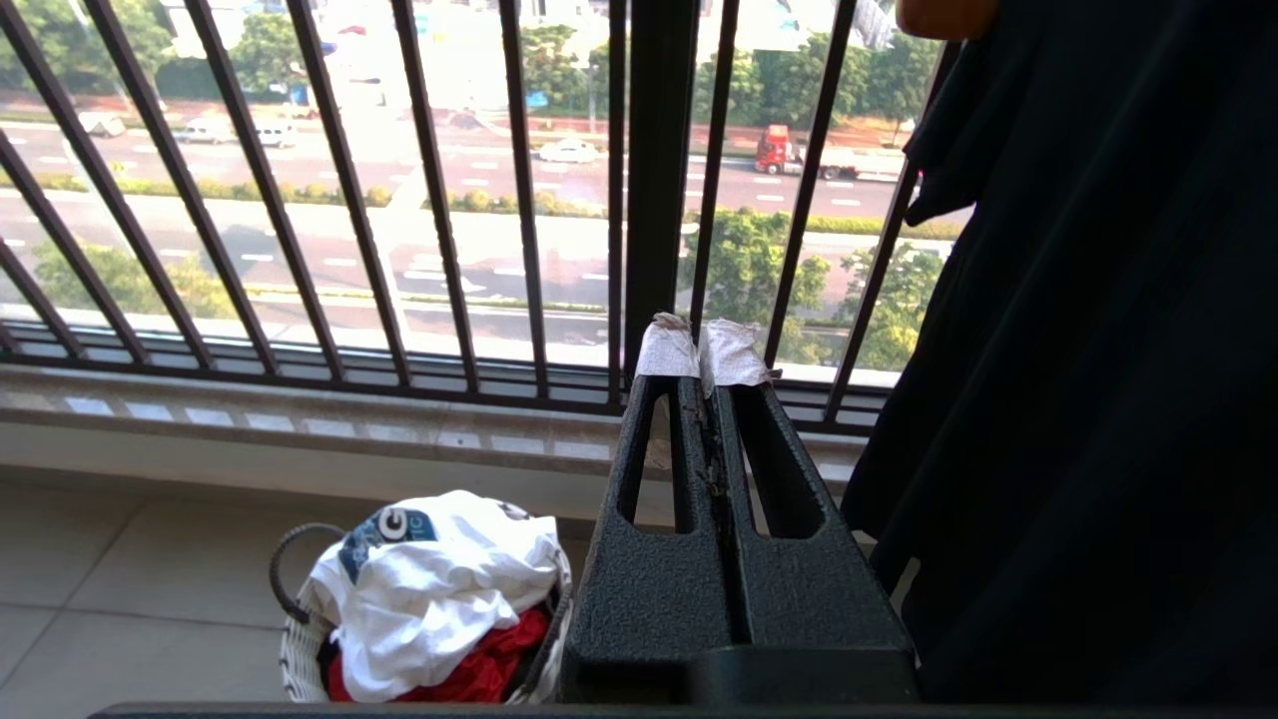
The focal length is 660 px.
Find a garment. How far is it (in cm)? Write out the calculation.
Position in the image: (432, 575)
Edge pixels: (416, 499), (466, 656)
Apparent size = √((466 - 416)² + (656 - 499)²) = 165 px
True size ≈ 22.0 cm
Distance = focal length · true size / apparent size = 660 · 22.0 / 165 = 88.0 cm
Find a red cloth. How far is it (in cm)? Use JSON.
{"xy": [476, 682], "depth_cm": 81.0}
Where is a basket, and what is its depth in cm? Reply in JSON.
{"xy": [308, 627], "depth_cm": 91.0}
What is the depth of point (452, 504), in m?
0.920
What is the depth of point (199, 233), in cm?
101.9
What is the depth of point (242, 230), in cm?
105.1
